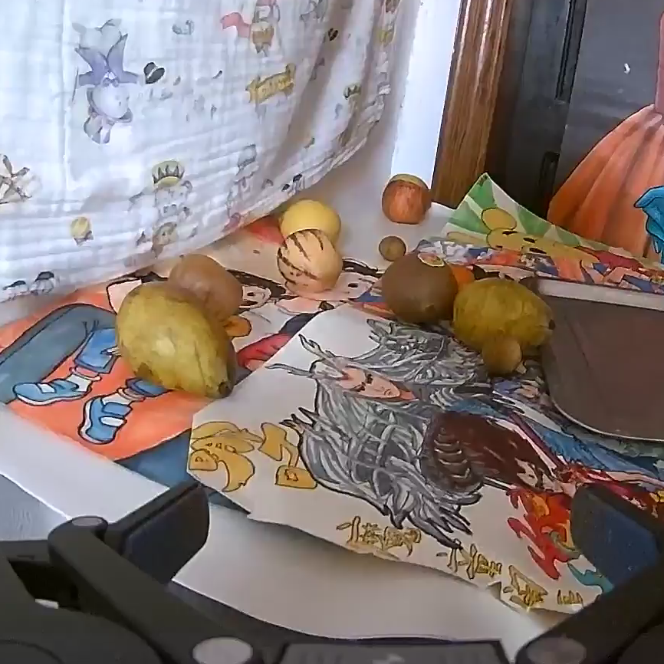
hey which is further back, the striped melon-like fruit or the hanging printed cloth the striped melon-like fruit
Work out how far the large green-yellow mango is from the camera's viewpoint. Round it. 0.26m
Width of the striped melon-like fruit greater than 0.028m? True or false? true
Straight-line distance, the hanging printed cloth at column 40, row 48 to the large green-yellow mango at column 175, row 346? Round it. 0.18m
